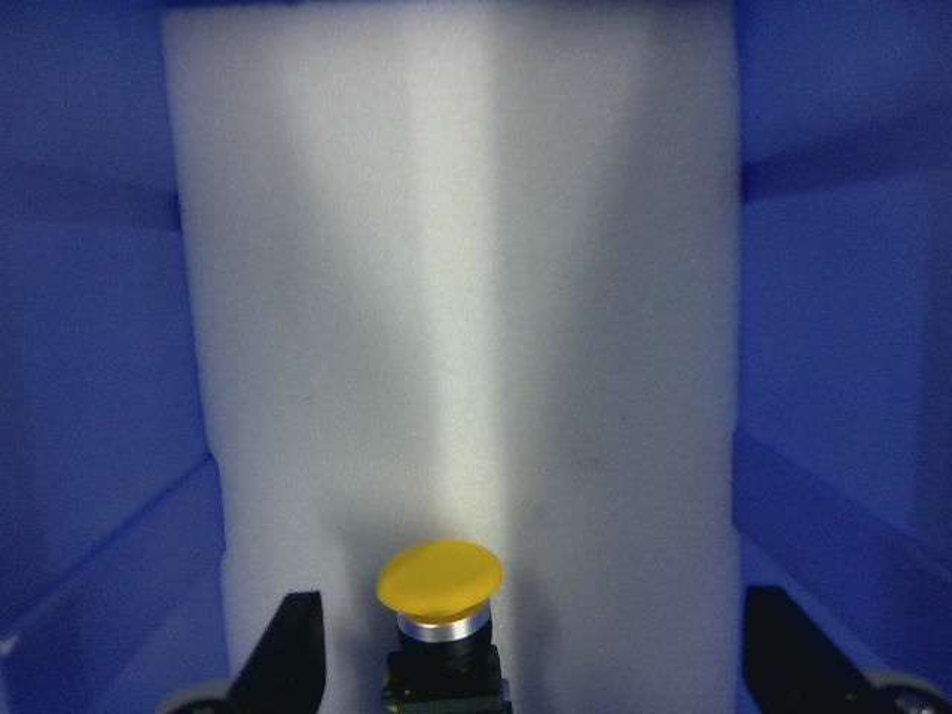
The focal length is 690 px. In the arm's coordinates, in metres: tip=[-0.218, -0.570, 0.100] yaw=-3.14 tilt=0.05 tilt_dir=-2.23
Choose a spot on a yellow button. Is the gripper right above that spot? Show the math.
Yellow button: pixel (441, 579)
Where the gripper would land: (508, 514)
Offset right in the picture ≈ -0.022 m
Offset up in the picture ≈ -0.014 m
Picture right, in the arm's axes = (cos(yaw), sin(yaw)) = (cos(-3.14), sin(-3.14)) = (-1.000, -0.002)
Picture up, in the arm's axes = (-sin(yaw), cos(yaw)) = (0.002, -1.000)
Move = offset right × picture right + offset up × picture up = -0.022 × (-1.000, -0.002) + (-0.014) × (0.002, -1.000) = (0.022, 0.014) m
Goal = tip + move = (-0.218, -0.570) + (0.022, 0.014) = (-0.196, -0.556) m
Distance to move = √(0.022² + 0.014²) = 0.026 m
Lined up (within 0.02 m)? 0.026 ≥ 0.02, so no
